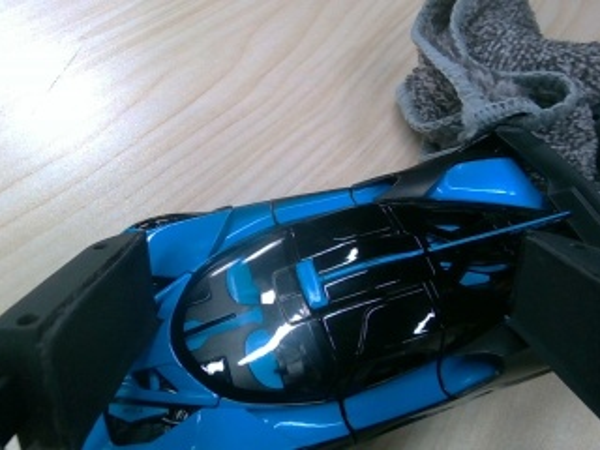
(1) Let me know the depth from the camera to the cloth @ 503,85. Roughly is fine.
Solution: Depth: 5 inches.
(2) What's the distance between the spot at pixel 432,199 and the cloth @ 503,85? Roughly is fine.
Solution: ~2 inches
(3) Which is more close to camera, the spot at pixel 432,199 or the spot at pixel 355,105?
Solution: Should be the spot at pixel 432,199.
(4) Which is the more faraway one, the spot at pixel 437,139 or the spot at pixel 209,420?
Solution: I think the spot at pixel 437,139.
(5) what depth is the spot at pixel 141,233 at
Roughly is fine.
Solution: 3 inches.
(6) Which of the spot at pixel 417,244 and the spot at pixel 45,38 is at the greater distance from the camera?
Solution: It's the spot at pixel 45,38.
